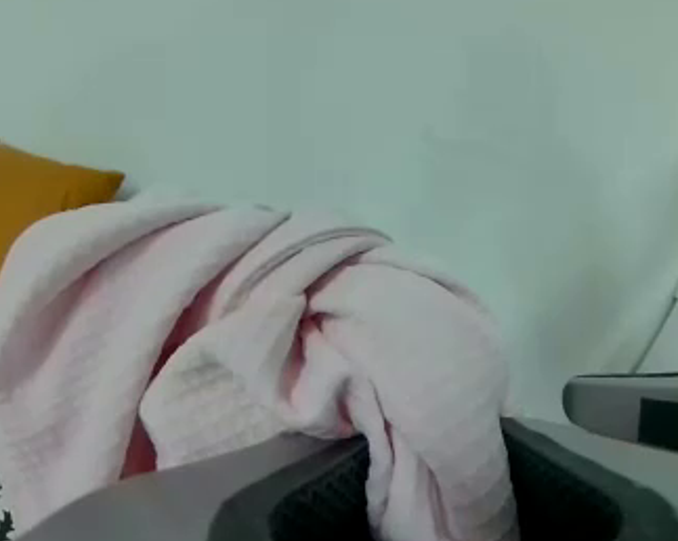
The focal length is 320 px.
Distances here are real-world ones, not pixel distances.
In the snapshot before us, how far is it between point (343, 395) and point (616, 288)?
961 mm

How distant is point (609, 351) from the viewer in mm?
764

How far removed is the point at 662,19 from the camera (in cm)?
37.4

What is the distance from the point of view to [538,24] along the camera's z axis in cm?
44.7

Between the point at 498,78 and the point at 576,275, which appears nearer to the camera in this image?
the point at 498,78

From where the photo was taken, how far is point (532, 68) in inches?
19.06

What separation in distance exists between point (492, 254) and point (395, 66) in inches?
17.40

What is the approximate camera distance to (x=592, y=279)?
2.167 feet

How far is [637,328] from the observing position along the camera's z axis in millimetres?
728

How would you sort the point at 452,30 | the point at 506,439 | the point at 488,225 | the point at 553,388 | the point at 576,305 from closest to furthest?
1. the point at 506,439
2. the point at 452,30
3. the point at 488,225
4. the point at 576,305
5. the point at 553,388

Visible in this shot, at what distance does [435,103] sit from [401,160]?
4.97 inches

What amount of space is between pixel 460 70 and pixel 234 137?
0.439m

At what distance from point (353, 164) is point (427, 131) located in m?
0.154

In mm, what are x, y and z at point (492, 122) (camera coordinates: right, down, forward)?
(287, -298, 537)

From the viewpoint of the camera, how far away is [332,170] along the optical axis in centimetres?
59.5

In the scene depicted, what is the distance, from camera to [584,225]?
60.3 cm

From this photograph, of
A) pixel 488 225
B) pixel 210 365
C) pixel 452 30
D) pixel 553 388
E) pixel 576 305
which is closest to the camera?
pixel 210 365

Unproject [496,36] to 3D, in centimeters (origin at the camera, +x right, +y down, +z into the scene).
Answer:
(27.1, -45.7, 47.0)

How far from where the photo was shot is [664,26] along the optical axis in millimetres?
378

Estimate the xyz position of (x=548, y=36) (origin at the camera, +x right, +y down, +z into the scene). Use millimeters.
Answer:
(387, -486, 453)

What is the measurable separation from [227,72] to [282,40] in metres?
0.111

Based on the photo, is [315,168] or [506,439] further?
[315,168]
